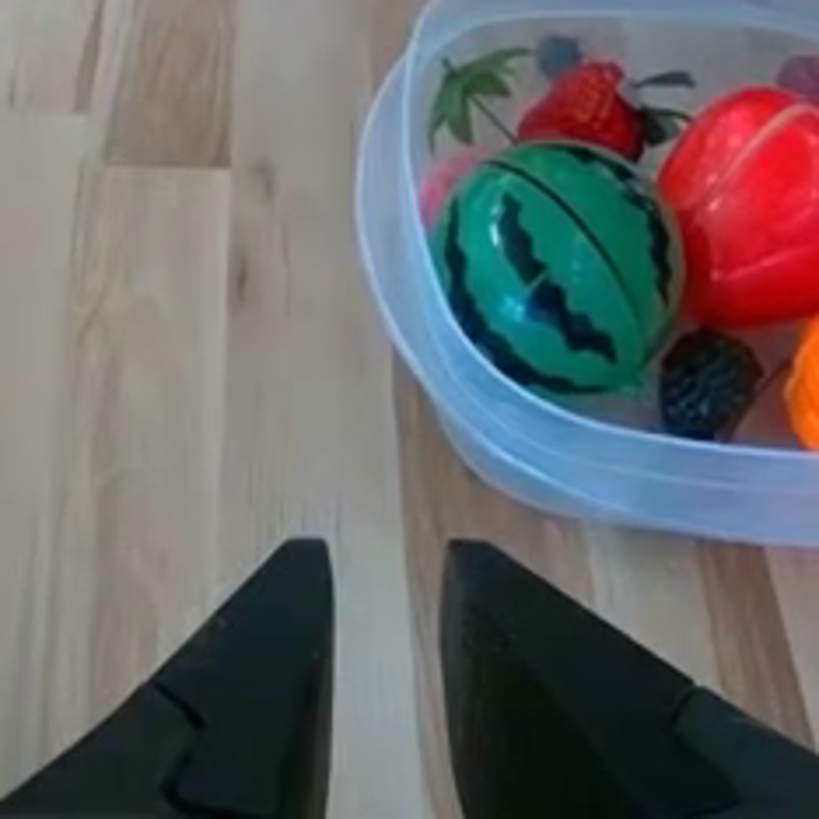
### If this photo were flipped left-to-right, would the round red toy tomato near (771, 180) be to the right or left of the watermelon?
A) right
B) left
B)

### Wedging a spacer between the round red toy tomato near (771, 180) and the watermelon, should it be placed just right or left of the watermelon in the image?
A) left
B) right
B)

